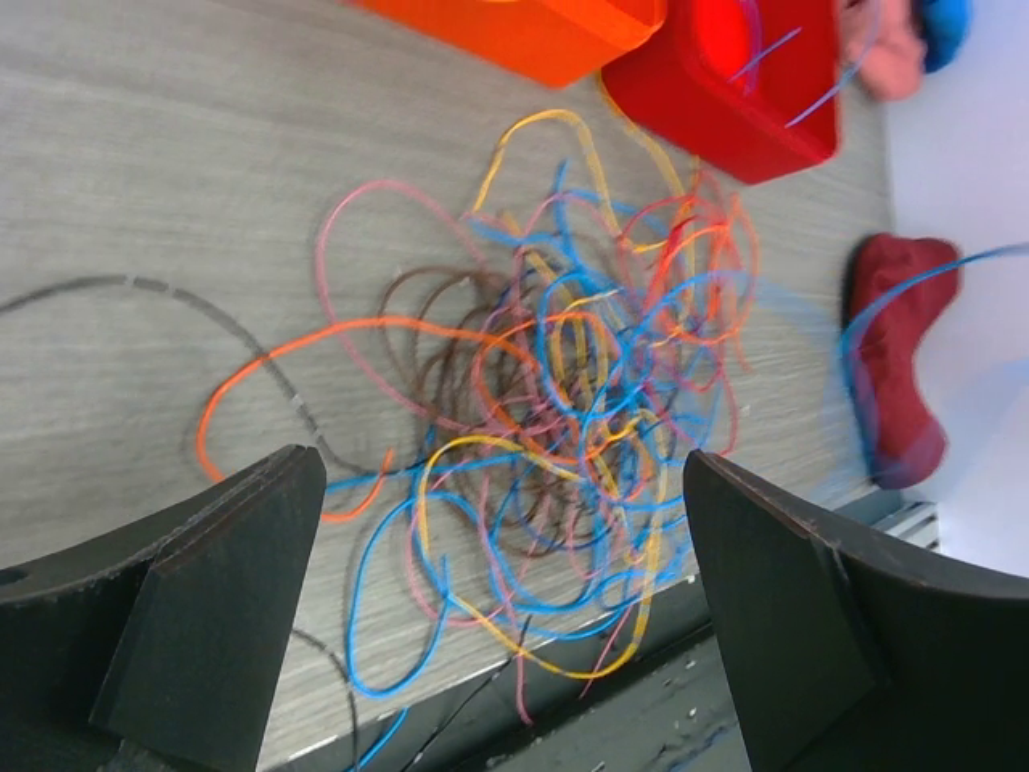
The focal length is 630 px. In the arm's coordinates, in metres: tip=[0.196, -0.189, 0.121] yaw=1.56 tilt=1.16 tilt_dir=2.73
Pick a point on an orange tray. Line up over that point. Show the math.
Orange tray: at (552, 41)
Where the gripper would land: (306, 469)
Error right in the image: about 0.088 m
Error up in the image: about 0.189 m
Image right, in the arm's axes = (cos(yaw), sin(yaw)) = (cos(1.56), sin(1.56)) = (0.011, 1.000)
Image up, in the arm's axes = (-sin(yaw), cos(yaw)) = (-1.000, 0.011)
Move = error right * image right + error up * image up = 0.088 * (0.011, 1.000) + 0.189 * (-1.000, 0.011) = (-0.188, 0.090) m
Target = tip + move = (0.196, -0.189) + (-0.188, 0.090) = (0.008, -0.099) m
Length of the move = sqrt((-0.188)^2 + 0.090^2) = 0.208 m
Lined up before moving (within 0.02 m)? 0.208 >= 0.02, so no
